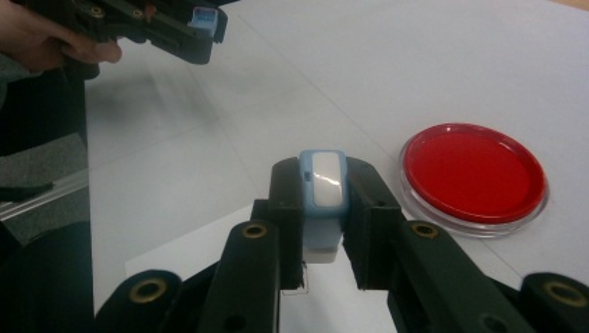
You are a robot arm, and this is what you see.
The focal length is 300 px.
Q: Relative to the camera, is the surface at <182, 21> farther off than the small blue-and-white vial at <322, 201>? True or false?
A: true
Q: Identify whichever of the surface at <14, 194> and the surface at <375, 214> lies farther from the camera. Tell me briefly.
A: That's the surface at <14, 194>.
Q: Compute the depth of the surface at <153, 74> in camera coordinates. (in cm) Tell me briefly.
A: 32.0 centimeters or so.
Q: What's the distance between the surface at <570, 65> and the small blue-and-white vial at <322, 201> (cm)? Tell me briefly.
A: Approximately 29.8 centimeters.
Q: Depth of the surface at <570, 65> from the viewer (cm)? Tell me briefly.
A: I'd say 25.5 centimeters.
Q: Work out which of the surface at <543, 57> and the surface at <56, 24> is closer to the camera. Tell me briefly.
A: That's the surface at <56, 24>.
